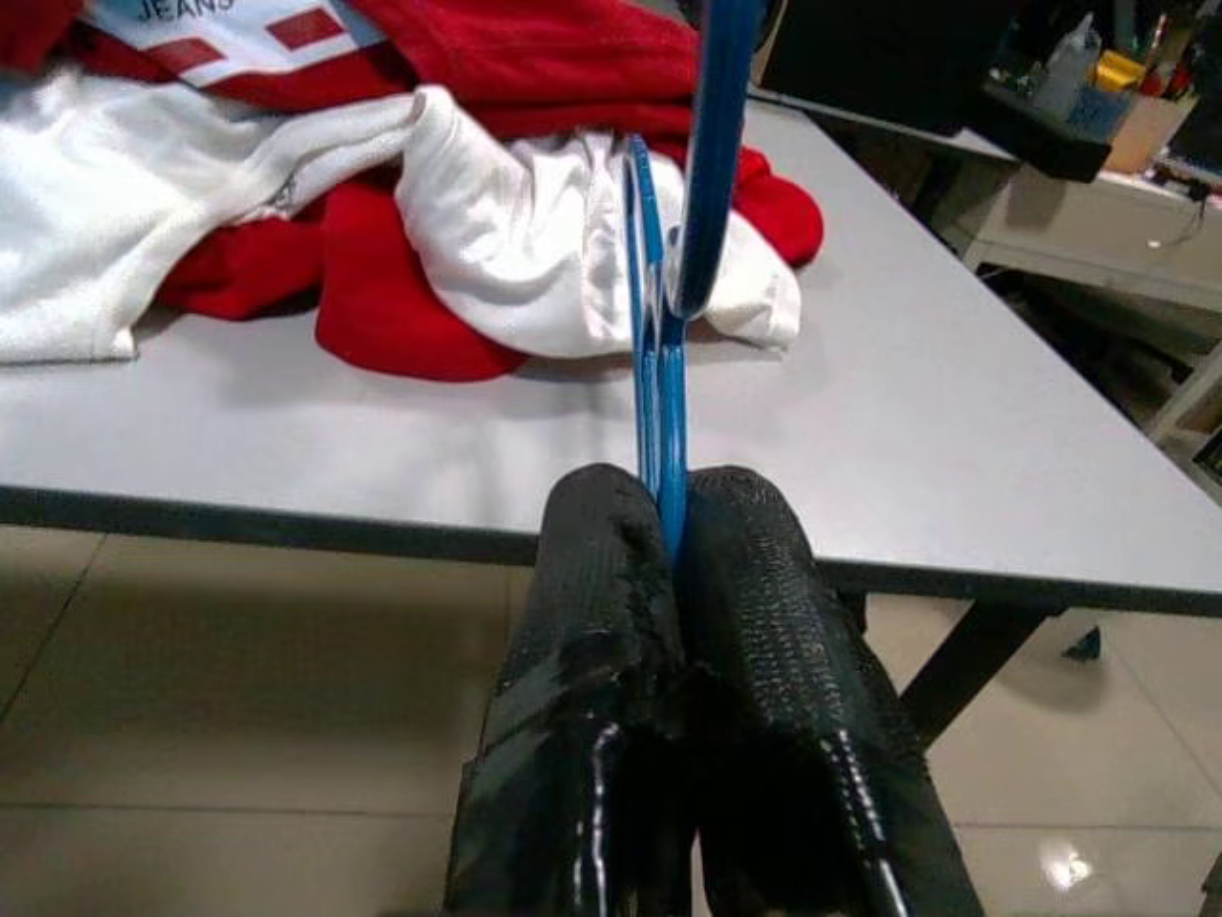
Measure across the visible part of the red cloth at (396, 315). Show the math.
Actual size ≈ 7.1 cm
Edges: (325, 217), (444, 380)
Size in the image = √((444 − 325)² + (380 − 217)²) = 202 px
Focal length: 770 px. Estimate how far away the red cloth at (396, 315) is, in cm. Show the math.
Distance from the camera = focal length × actual size ÷ size in the image = 770 × 7.1 ÷ 202 = 27.1 cm
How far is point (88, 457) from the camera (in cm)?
20.7
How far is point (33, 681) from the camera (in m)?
0.872
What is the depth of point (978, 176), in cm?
102.2
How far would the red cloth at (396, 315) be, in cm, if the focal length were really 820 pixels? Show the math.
Distance from the camera = focal length × actual size ÷ size in the image = 820 × 7.1 ÷ 202 = 28.8 cm
